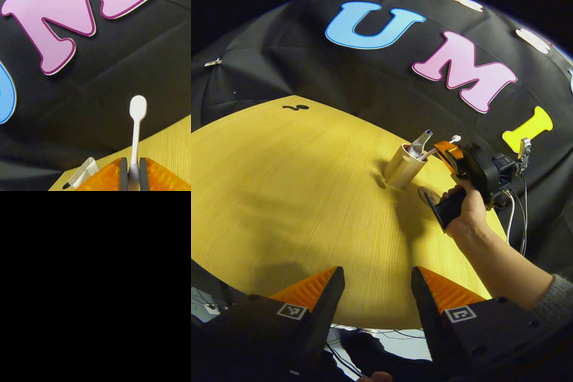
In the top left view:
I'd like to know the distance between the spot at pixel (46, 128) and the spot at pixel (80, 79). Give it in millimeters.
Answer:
approx 228mm
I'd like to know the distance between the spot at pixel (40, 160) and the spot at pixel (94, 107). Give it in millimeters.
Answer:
approx 368mm
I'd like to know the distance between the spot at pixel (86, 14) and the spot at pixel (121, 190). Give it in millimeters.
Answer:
approx 378mm
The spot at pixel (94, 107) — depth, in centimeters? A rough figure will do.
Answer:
That's 45cm.
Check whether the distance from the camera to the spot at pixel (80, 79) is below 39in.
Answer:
Yes
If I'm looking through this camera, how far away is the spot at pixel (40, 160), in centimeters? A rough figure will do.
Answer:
Roughly 61cm from the viewpoint.
